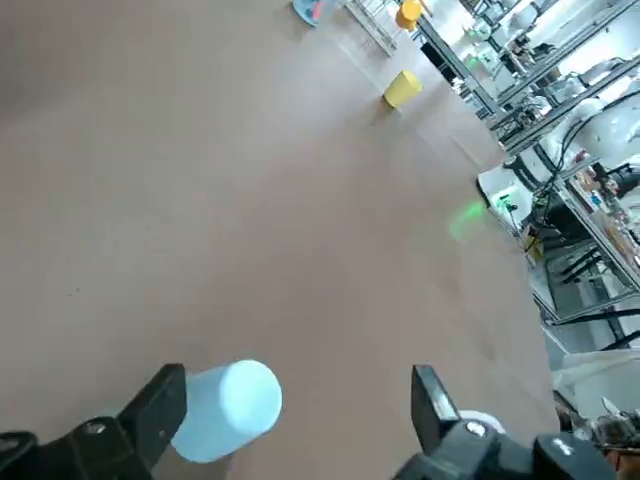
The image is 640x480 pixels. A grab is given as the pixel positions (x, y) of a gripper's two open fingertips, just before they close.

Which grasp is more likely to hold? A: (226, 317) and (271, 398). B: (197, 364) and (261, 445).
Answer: B

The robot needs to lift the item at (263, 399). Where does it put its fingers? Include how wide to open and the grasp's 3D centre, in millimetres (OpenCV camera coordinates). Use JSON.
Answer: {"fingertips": [[214, 356], [247, 459]], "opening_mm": 85, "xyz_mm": [-75, 132, 317]}

